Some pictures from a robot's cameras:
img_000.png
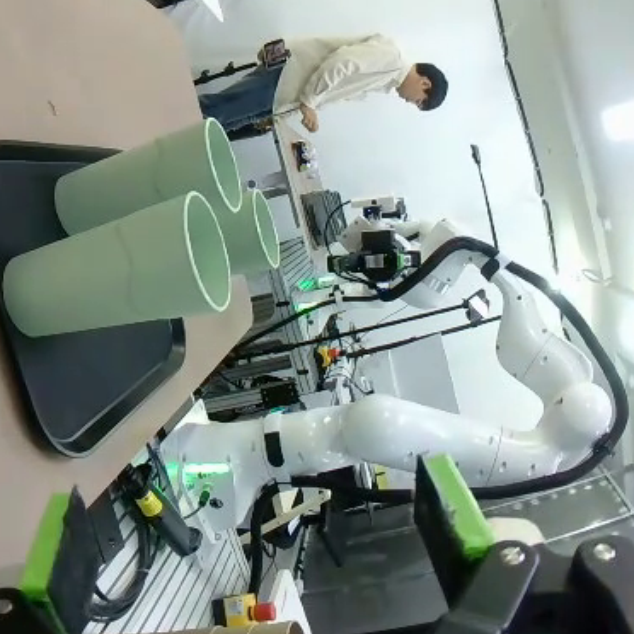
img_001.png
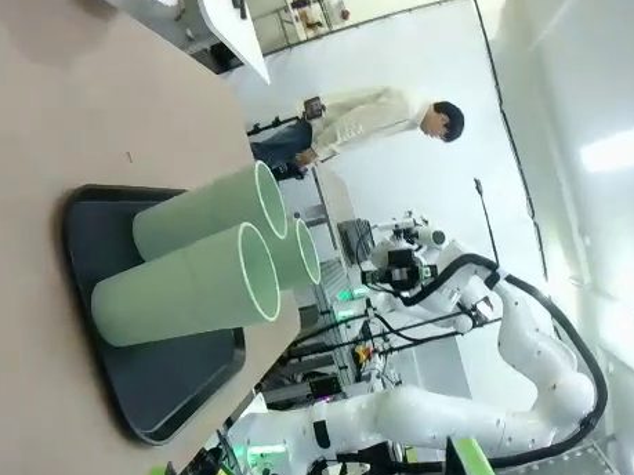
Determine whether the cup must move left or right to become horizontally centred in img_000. right
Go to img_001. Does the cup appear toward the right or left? left
